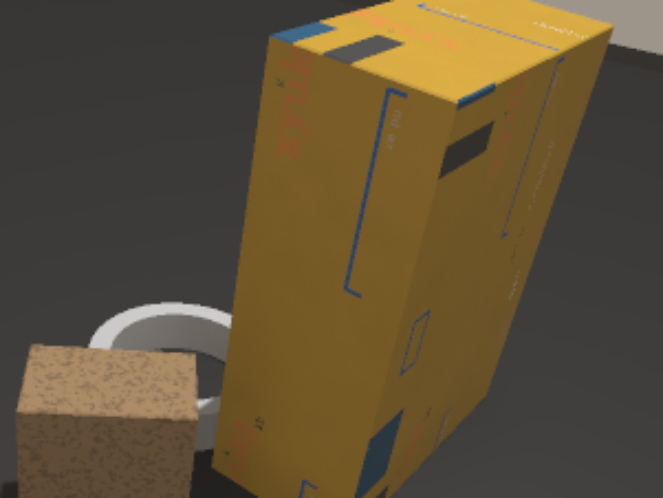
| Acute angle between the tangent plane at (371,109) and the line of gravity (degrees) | 0 |
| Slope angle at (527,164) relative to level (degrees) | 90 |
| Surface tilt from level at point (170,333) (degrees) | 90 |
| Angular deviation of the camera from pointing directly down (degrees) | 61 |
